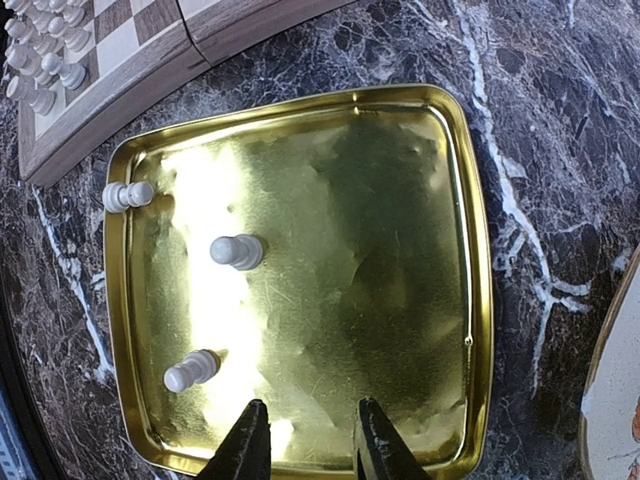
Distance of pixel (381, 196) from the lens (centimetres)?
Pixel (381, 196) appears at a camera distance of 14.1 centimetres.
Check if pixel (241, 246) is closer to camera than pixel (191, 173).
Yep.
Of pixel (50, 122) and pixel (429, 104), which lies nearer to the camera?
Pixel (50, 122) and pixel (429, 104) differ in depth, and the closer of them is pixel (429, 104).
